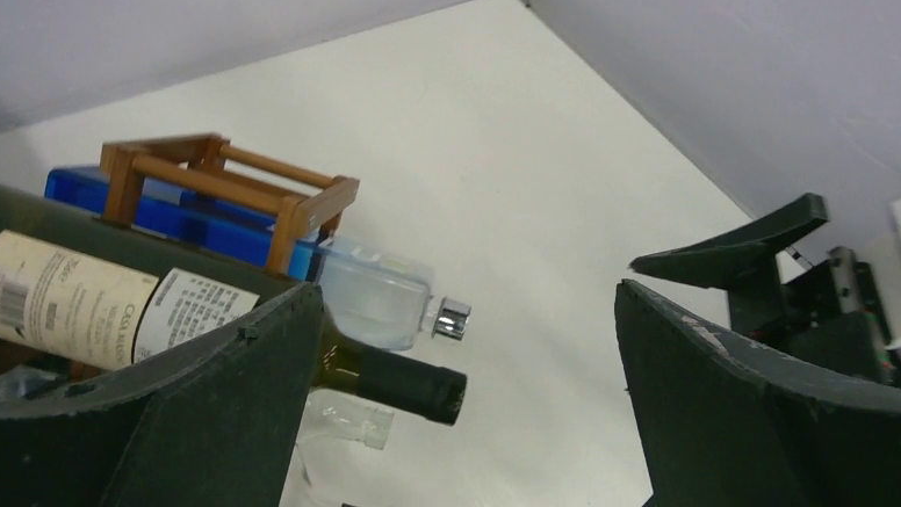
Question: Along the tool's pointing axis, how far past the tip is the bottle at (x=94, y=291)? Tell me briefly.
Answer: Around 4.7 centimeters to go.

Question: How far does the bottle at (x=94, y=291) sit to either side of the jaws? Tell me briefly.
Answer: Estimate: 17.6 centimeters left.

